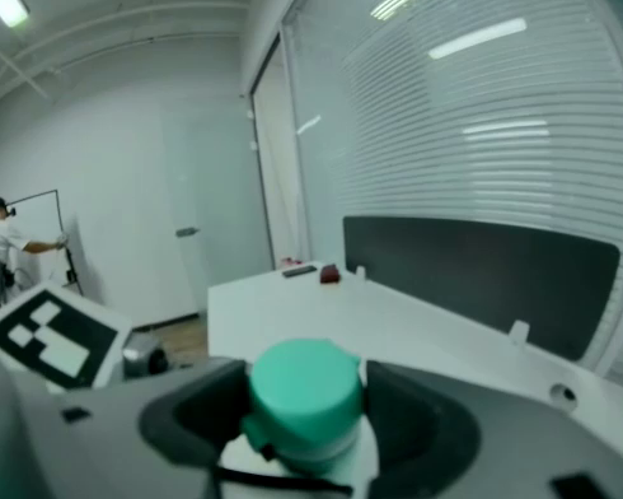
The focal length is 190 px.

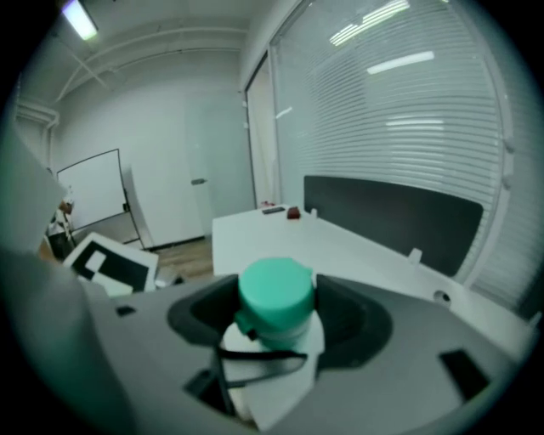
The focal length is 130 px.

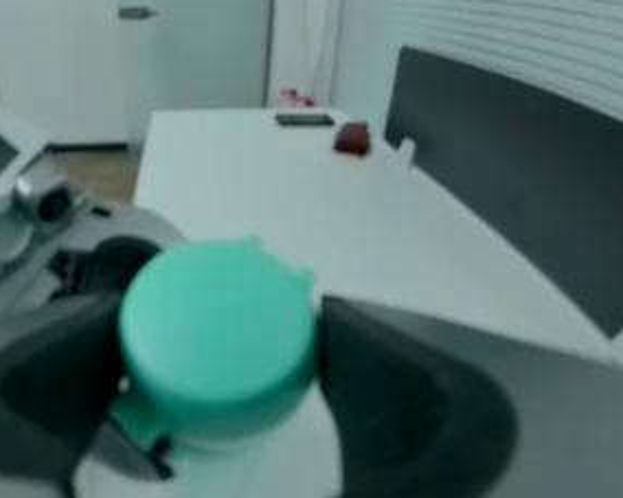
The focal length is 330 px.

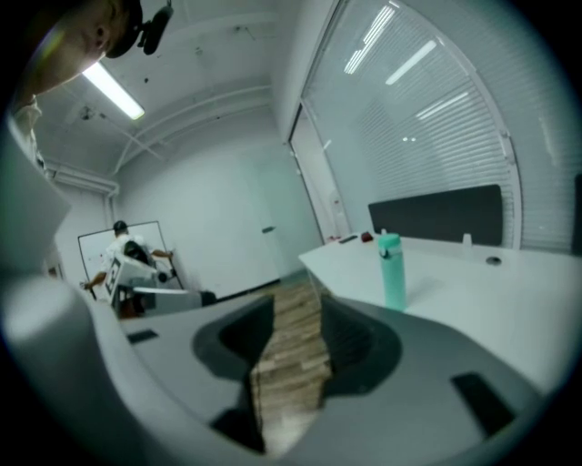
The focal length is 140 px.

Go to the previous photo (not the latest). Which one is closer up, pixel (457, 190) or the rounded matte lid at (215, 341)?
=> The rounded matte lid at (215, 341)
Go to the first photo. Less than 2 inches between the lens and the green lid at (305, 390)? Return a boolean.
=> False
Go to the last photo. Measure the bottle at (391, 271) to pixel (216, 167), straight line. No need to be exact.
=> ~115 inches
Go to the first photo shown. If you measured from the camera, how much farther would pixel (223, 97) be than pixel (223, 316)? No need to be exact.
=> ~43 inches
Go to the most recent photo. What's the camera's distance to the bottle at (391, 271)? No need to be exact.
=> ~12 inches
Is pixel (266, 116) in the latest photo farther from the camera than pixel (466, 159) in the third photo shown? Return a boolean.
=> True
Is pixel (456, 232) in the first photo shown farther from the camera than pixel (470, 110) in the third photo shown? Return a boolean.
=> False
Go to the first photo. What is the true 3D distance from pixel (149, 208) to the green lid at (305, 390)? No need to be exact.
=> ~93 inches
